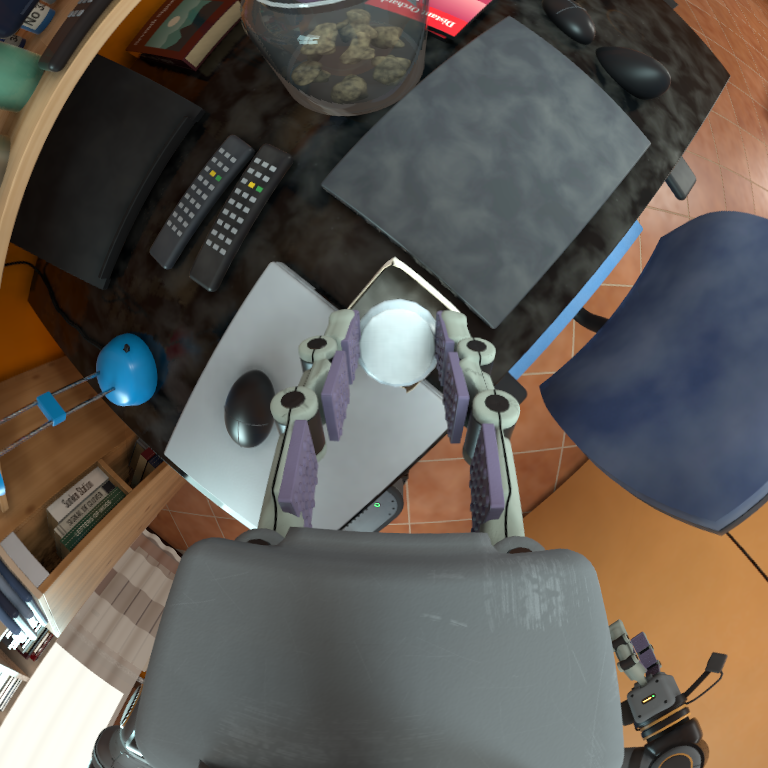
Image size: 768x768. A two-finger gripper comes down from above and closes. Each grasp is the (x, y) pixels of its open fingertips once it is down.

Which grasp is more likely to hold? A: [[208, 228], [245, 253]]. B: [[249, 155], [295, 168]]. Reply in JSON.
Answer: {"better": "A", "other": "off_balance"}

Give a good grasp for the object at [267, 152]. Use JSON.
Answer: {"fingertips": [[220, 207], [259, 230]]}

